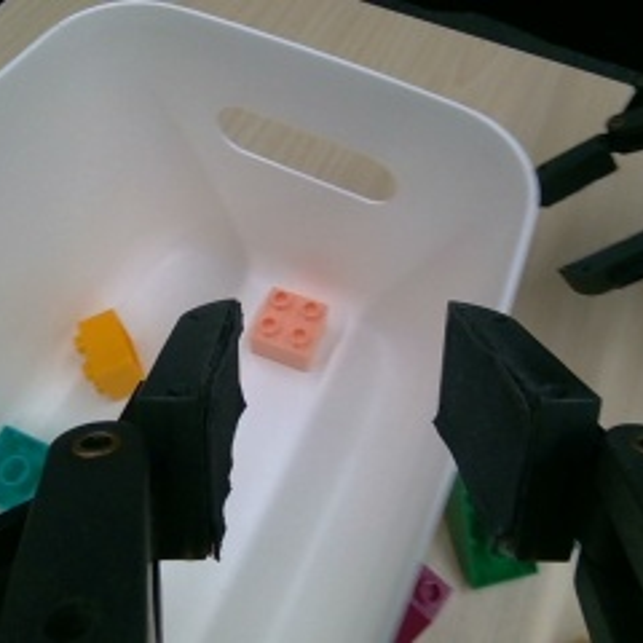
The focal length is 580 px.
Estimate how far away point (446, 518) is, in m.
0.275
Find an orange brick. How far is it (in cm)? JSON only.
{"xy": [108, 352], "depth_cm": 27.0}
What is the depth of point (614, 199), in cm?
37.1
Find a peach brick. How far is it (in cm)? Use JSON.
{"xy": [288, 325], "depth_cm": 29.5}
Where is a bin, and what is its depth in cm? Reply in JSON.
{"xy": [518, 226], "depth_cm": 17.9}
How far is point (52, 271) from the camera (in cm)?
26.4
